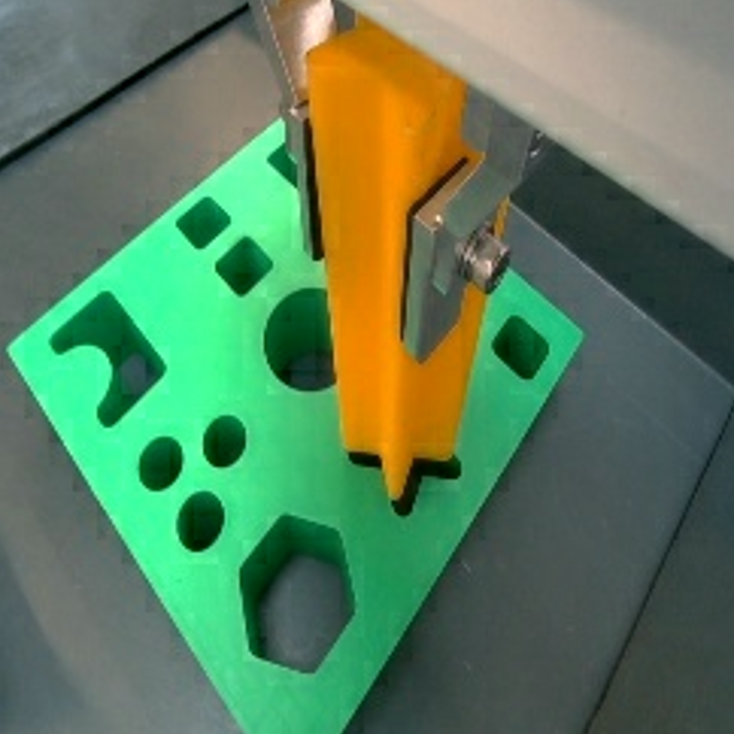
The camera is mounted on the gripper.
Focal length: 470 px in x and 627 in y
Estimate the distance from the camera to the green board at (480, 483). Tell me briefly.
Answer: It's about 9.2 inches away.
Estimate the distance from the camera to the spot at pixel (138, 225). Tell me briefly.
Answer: It's about 14.0 inches away.
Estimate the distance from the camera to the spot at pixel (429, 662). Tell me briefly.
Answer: It's about 9.7 inches away.
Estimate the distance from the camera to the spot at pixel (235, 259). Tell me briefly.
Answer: It's about 11.5 inches away.
